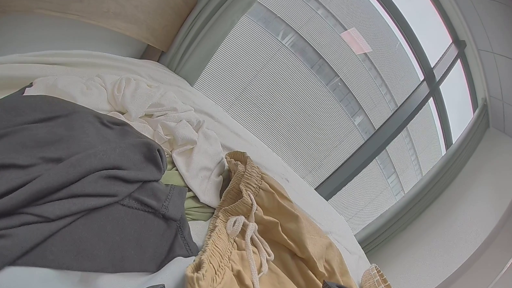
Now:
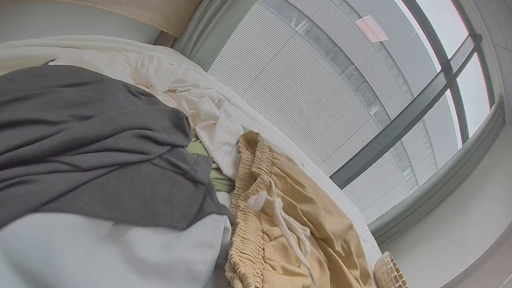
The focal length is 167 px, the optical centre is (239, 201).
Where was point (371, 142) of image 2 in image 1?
[356, 152]
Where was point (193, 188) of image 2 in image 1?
[164, 226]
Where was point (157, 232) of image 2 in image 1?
[127, 277]
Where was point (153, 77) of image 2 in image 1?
[129, 101]
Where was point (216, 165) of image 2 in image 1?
[193, 193]
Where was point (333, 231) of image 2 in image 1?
[314, 251]
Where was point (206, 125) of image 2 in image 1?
[183, 150]
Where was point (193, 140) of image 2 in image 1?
[169, 168]
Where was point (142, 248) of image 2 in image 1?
out of view
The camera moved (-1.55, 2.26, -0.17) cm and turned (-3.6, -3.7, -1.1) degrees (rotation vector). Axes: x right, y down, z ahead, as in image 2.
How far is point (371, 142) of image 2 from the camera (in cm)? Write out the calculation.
Same point in image 1: (356, 152)
Lens distortion: too large to triangulate
Depth by eye ≈ 113.1 cm
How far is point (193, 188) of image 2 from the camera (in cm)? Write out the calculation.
Same point in image 1: (164, 226)
Lens distortion: small
With the camera's turn undone = (164, 226) rotated by (3.6, 3.7, 1.1) degrees = (177, 214)
Shift in y = 214 − 188 = 26 px
Pixels from centre = 214 − 201 = 13 px
Depth = (focal length × move down − pixels from centre × move ahead) / shift = (167 × 2.26 − 13 × (-0.17)) / 26 = (377.42 − (-2.21)) / 26 = 379.63 / 26 = 14.6 cm
